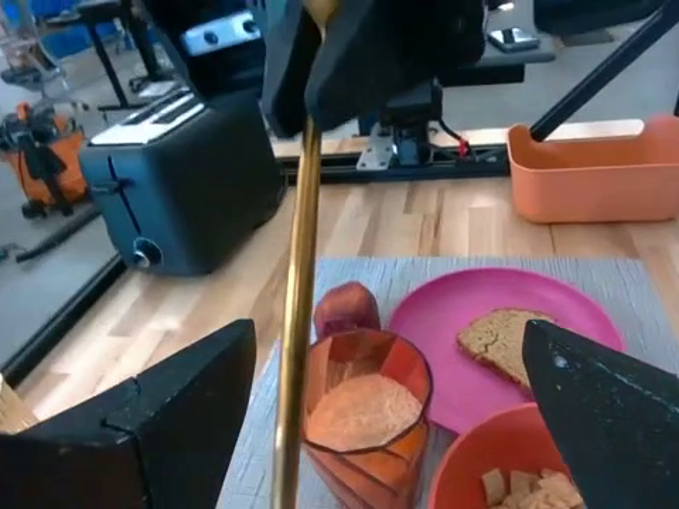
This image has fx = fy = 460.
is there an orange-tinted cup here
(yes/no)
Yes.

